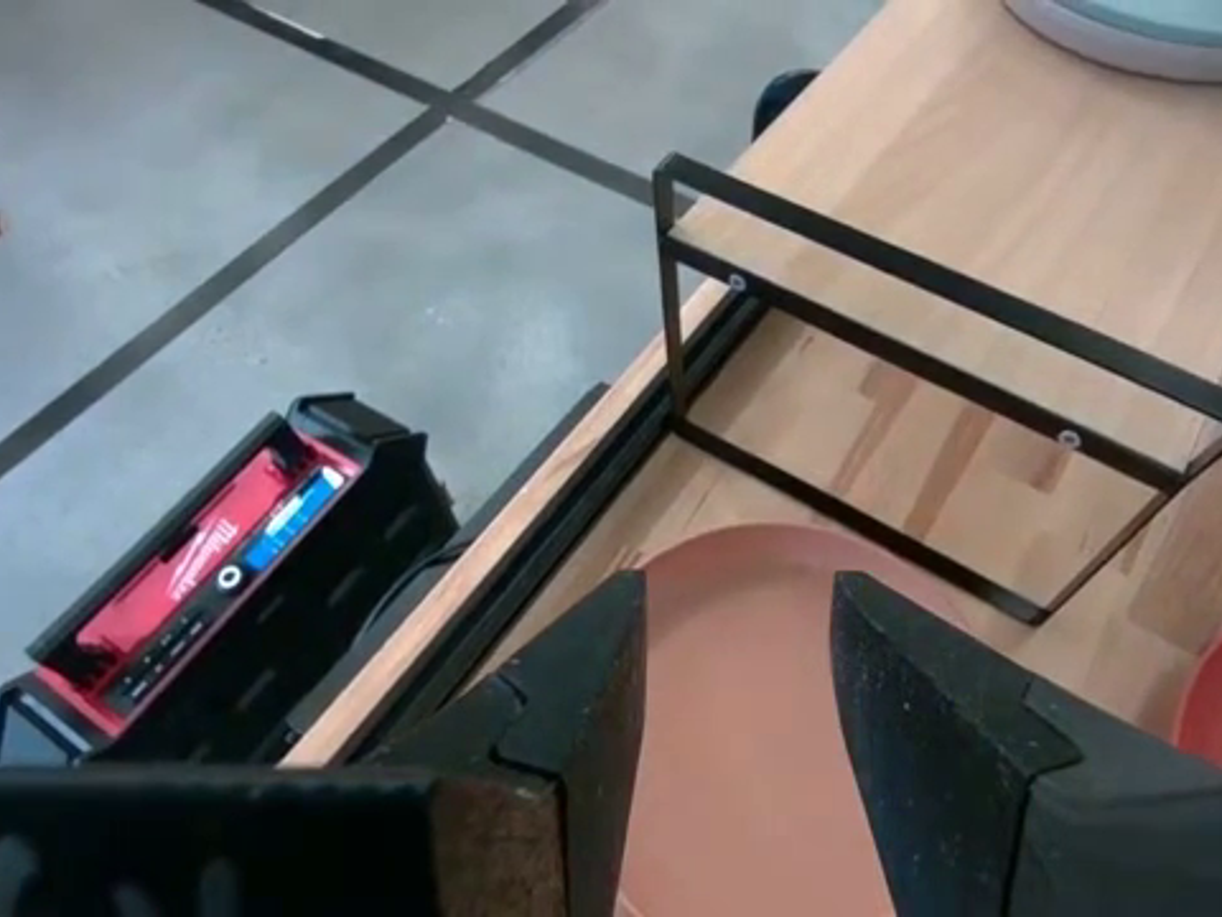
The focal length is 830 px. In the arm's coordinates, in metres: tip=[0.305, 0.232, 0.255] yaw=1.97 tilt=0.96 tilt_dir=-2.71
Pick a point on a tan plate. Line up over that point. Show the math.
Tan plate: at (752, 841)
Going straight down, the gripper lands at: (738, 896)
Gap right in the picture ~ 0.006 m
Gap up in the picture ~ 0.020 m
Picture right, in the arm's axes = (cos(yaw), sin(yaw)) = (cos(1.97), sin(1.97)) = (-0.389, 0.921)
Picture up, in the arm's axes = (-sin(yaw), cos(yaw)) = (-0.921, -0.389)
Move = gap right * picture right + gap up * picture up = 0.006 * (-0.389, 0.921) + 0.020 * (-0.921, -0.389) = (-0.021, -0.002) m
Target = tip + move = (0.305, 0.232) + (-0.021, -0.002) = (0.284, 0.230) m
Distance to move = sqrt((-0.021)**2 + (-0.002)**2) = 0.021 m
Lined up before the move (within 0.02 m)? 0.021 >= 0.02, so no
